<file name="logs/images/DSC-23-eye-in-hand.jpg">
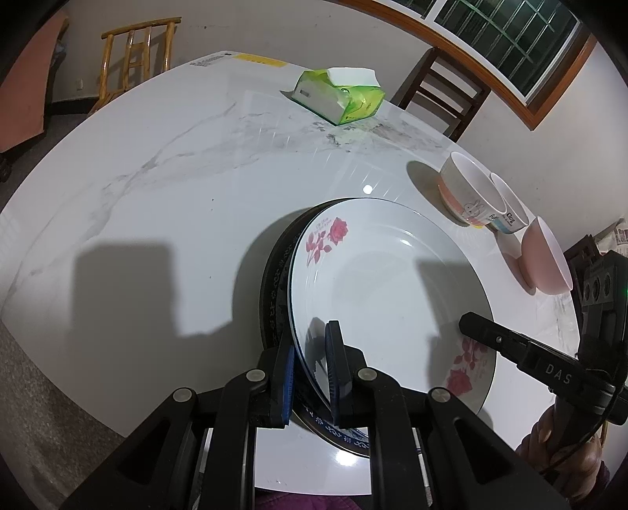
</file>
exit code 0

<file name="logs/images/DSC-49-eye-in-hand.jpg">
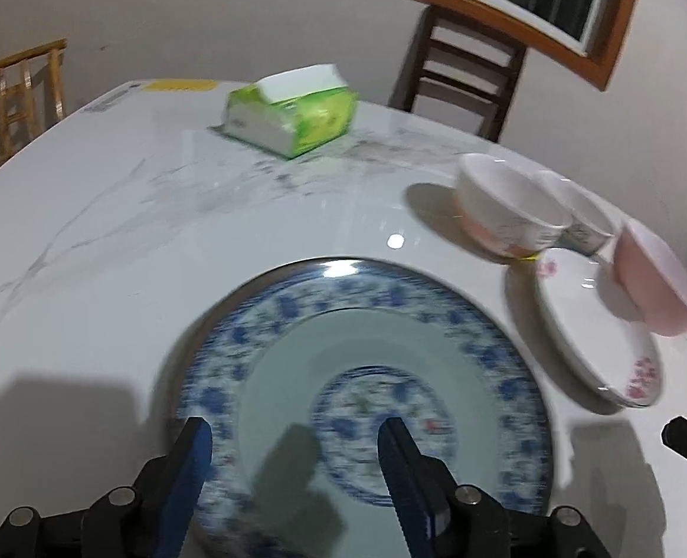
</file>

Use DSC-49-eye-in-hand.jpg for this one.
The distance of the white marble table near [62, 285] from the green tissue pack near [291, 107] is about 27 centimeters.
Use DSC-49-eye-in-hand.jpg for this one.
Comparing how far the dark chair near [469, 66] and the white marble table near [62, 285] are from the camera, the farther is the dark chair.
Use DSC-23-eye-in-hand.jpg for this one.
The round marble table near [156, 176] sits 18 centimeters from the camera.
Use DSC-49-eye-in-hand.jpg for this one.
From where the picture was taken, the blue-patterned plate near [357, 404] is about 17 centimeters away.
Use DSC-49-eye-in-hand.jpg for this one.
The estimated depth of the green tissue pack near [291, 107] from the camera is 34 centimeters.
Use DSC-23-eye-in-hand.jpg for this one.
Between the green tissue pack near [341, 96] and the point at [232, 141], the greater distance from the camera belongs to the green tissue pack near [341, 96].
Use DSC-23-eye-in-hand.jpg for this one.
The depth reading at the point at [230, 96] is 28 centimeters.
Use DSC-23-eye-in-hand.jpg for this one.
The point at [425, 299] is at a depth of 19 centimeters.
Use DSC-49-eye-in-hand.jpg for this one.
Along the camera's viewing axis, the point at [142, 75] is 95 centimeters out.
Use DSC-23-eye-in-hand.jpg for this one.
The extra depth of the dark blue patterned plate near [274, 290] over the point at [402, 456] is 9 centimeters.
